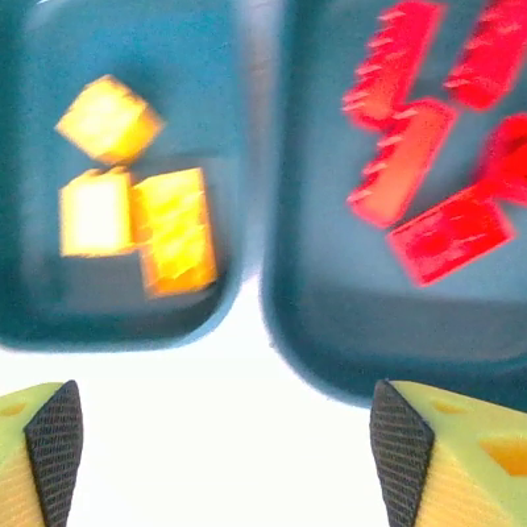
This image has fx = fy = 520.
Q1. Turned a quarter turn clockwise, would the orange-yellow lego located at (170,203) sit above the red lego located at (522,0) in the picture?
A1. yes

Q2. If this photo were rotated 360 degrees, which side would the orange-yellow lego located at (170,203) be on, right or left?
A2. left

